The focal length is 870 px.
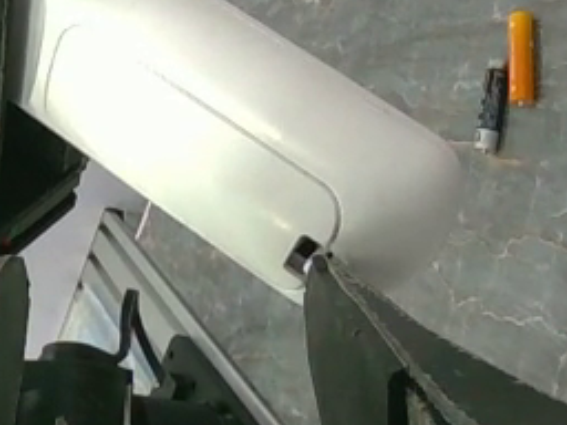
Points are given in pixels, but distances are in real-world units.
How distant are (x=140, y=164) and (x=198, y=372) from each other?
16.39 inches

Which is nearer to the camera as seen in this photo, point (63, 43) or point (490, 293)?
point (63, 43)

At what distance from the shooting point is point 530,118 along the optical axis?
0.389 m

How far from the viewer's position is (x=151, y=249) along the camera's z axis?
0.681 metres

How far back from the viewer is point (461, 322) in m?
0.397

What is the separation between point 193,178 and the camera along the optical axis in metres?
0.152

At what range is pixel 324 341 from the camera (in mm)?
133

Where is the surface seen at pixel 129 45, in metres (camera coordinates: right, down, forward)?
(-0.027, -0.029, 0.148)

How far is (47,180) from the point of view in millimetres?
207

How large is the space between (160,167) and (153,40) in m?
0.023

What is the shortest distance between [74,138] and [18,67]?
1.7 centimetres

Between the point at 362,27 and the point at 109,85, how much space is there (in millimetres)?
374

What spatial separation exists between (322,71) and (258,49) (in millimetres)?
12

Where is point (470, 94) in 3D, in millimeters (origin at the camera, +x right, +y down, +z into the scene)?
(88, -57, 424)

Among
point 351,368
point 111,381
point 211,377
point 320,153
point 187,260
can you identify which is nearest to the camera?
point 351,368

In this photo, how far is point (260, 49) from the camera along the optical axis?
15.0cm

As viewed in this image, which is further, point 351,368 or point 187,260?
point 187,260

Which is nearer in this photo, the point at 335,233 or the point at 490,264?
the point at 335,233

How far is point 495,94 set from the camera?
0.400 m

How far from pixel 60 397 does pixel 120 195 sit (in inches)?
13.80

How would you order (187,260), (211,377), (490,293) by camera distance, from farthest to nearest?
(187,260), (211,377), (490,293)

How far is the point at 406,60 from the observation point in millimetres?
468

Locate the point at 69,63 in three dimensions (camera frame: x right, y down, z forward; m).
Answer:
(-0.039, -0.027, 0.154)
